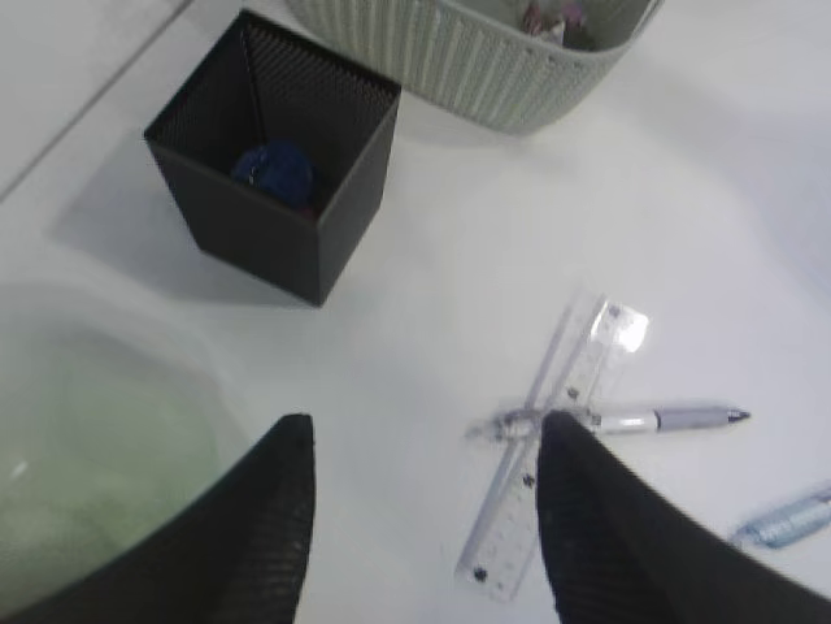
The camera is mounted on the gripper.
Operator: Should a planner that only sees the left half of the picture be able to grasp the ruler located at x=599, y=332?
Robot: No
Operator: Seen from the camera, to align the gripper with the pen located at x=662, y=419, should I move the gripper right or left?
Robot: Right
